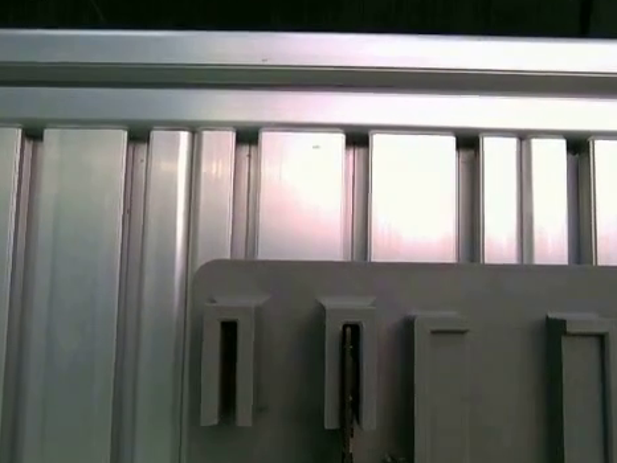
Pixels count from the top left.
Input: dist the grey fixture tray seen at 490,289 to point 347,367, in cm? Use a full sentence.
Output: The actual distance between the grey fixture tray seen at 490,289 and point 347,367 is close to 6 cm.
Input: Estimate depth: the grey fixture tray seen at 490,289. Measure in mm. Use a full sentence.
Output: Looking through the camera, the grey fixture tray seen at 490,289 is about 178 mm away.
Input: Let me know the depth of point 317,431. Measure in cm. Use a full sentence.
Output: Looking through the camera, point 317,431 is about 17 cm away.
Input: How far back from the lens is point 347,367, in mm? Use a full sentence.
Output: Seen from the camera, point 347,367 lies at a depth of 155 mm.
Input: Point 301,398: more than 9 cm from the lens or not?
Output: Yes.
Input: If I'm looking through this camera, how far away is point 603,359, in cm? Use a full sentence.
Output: Point 603,359 lies at roughly 17 cm from the camera.
